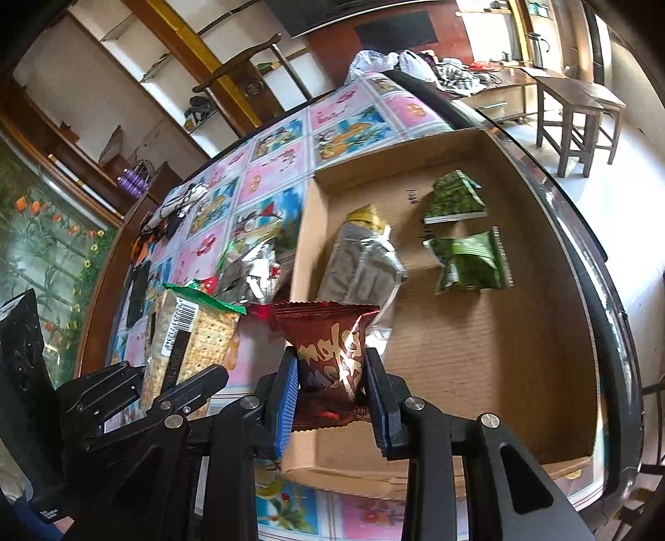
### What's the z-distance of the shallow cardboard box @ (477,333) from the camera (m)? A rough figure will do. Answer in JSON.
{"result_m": 0.16}

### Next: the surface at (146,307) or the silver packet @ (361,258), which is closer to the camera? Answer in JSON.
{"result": "silver packet @ (361,258)"}

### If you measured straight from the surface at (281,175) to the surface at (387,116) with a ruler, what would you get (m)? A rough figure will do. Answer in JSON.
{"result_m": 0.20}

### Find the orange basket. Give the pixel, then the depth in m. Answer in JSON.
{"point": null, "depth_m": null}

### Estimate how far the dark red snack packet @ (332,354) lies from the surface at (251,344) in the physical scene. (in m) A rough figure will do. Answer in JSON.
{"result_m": 0.17}

